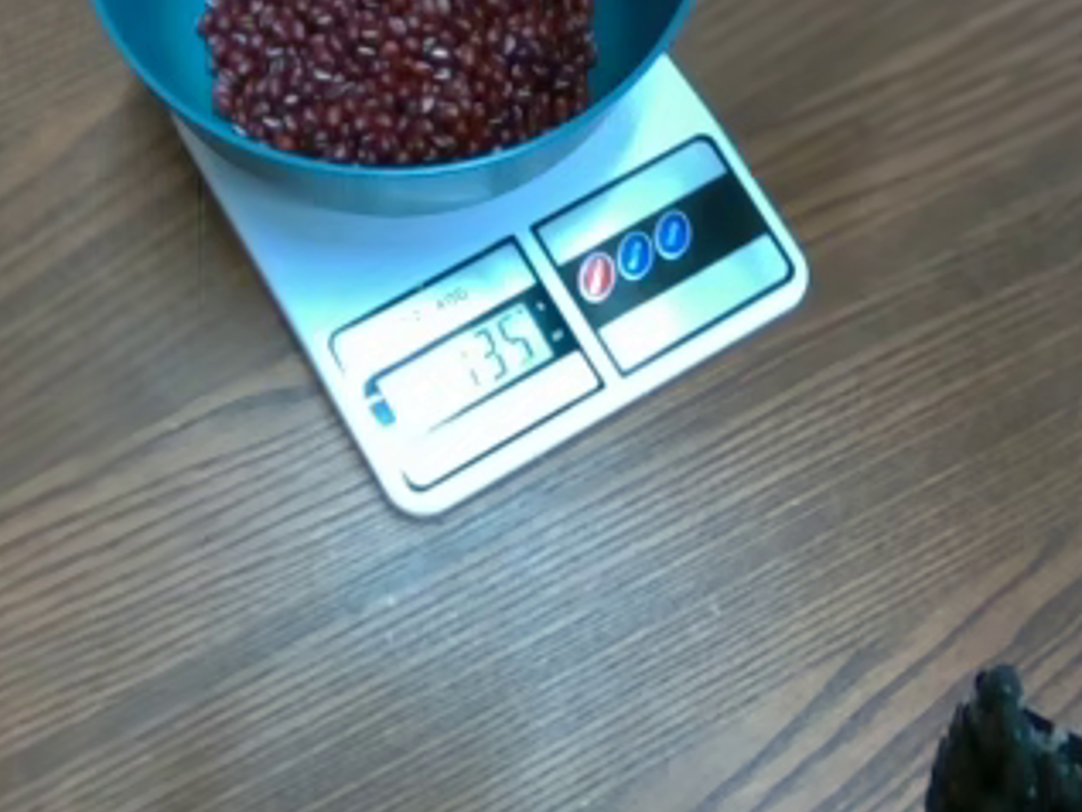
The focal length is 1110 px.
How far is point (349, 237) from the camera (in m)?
0.351
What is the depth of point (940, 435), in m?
0.355
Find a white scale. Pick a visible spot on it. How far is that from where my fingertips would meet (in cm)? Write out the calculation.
Where the fingertips would meet: at (418, 749), depth ≈ 9.5 cm
White scale: at (496, 319), depth ≈ 34.6 cm
Ahead = object depth - fingertip depth = 34.6 - 9.5 = 25.1 cm
Right of the fingertips ≈ 2.2 cm
Down from the fingertips ≈ -4.6 cm
Distance = sqrt(ahead^2 + right^2 + down^2) = sqrt(25.1^2 + 2.2^2 + (-4.6)^2) = 25.6 cm
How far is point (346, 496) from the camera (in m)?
0.347
